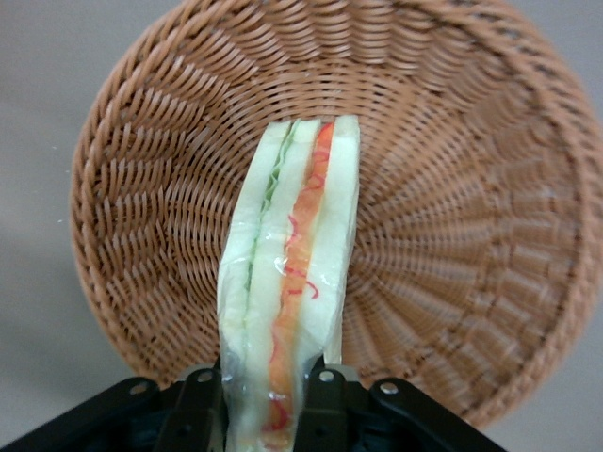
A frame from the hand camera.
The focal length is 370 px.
nearer the camera? the sandwich at (x=287, y=282) or point (x=539, y=295)
=> sandwich at (x=287, y=282)
Checking: how far is point (x=141, y=226) from the sandwich at (x=287, y=282)? Give it in centimetres. Just the number.
=> 14.2
If I'm looking through this camera, how far away is point (x=531, y=103)? Give it in centimetres. Just the number.
=> 17.2
i need the depth for point (x=434, y=41)
Give it in centimetres. Just the number.
=> 17.8
Tell me the distance between point (x=434, y=41) and point (x=141, y=125). Give it in centimetres. Just the number.
=> 16.0
From the camera, how far is point (x=103, y=337)? Give it in centimetres. Just the number.
=> 29.4
